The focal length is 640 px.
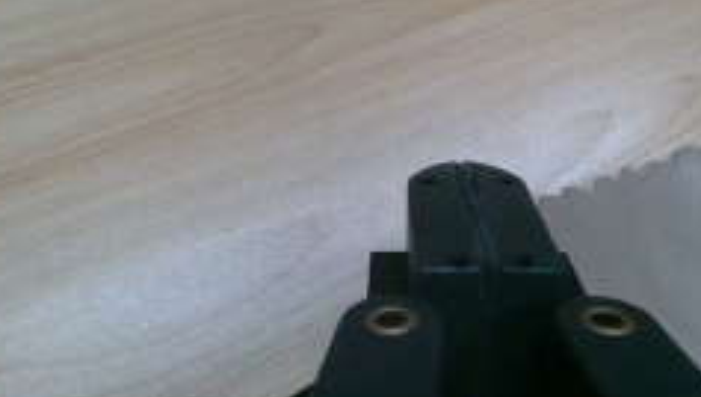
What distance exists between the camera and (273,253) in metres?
0.166

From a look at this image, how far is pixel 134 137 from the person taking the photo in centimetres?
17.9

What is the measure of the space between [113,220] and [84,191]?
12 millimetres

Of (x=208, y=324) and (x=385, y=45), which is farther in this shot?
(x=385, y=45)

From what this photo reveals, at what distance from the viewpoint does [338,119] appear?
0.601 feet

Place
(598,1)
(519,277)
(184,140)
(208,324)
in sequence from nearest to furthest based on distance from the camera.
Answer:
(519,277) → (208,324) → (184,140) → (598,1)

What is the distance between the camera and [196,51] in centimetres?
19.2

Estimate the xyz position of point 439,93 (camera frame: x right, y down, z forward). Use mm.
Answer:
(27, -31, 188)

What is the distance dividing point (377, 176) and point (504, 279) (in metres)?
0.095

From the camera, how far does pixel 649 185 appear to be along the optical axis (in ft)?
0.579

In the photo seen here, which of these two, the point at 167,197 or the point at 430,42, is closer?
the point at 167,197

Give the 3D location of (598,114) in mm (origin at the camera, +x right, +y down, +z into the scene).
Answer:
(74, -25, 186)

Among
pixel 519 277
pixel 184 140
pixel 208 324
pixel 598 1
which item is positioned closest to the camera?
pixel 519 277

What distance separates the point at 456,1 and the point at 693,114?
0.081 meters

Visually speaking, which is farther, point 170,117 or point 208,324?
point 170,117

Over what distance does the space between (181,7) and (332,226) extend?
0.086 m

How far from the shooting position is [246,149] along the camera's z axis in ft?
0.586

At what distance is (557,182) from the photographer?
0.579 feet

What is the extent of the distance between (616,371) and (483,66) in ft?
0.463

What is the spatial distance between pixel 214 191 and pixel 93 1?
3.00 inches

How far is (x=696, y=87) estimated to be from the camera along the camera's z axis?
19.1 cm

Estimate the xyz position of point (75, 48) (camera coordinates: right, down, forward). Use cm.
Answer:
(-8.0, -4.4, 19.1)

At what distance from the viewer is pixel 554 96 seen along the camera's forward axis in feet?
0.617
